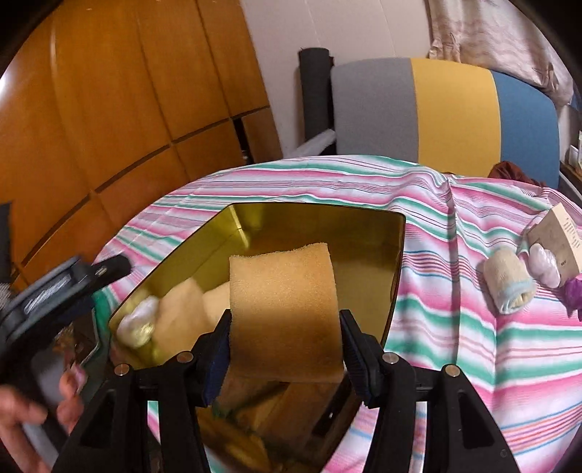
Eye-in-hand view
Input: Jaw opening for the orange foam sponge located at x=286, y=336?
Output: Roughly 51 millimeters.
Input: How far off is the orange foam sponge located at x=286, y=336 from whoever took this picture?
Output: Roughly 98 millimeters.
